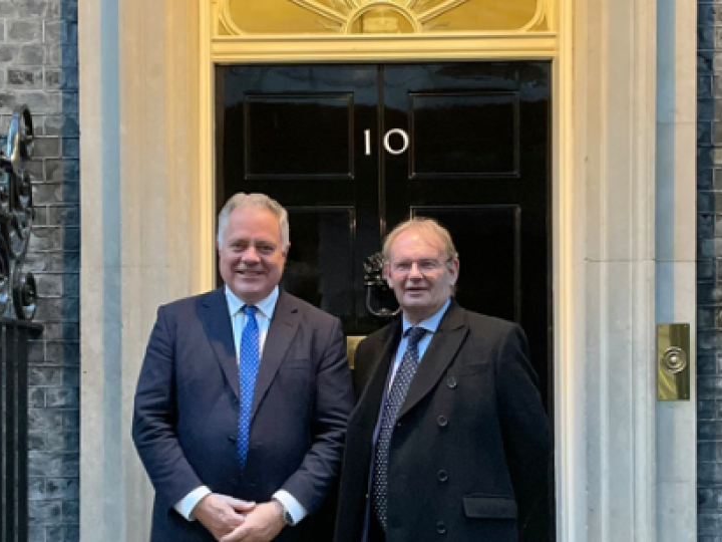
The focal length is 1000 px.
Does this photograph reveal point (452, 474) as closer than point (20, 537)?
Yes

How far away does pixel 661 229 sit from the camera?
4.05 meters

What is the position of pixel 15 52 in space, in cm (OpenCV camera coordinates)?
(-149, -94, 432)

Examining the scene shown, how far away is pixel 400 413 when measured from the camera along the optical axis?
10.0 ft

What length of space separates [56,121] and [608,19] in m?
2.37

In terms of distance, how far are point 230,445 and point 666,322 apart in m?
1.94

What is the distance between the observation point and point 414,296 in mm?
3132

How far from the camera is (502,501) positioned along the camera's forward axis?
3.04 m

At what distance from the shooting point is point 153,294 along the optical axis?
4.13 metres

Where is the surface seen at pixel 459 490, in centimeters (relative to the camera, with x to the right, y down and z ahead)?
(30, 67, 303)

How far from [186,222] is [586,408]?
6.07 ft

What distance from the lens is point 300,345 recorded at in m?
3.24

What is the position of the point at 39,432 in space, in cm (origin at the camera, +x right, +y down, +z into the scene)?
(-136, 68, 424)

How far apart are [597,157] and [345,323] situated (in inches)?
54.1

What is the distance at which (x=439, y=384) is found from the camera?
3092 mm

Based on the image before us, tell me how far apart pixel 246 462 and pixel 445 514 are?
2.08 ft

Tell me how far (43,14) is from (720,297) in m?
3.13

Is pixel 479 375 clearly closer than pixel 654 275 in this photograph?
Yes

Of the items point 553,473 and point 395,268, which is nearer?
point 395,268

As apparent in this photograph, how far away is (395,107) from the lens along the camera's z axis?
469 cm

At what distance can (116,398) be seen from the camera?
4096 millimetres
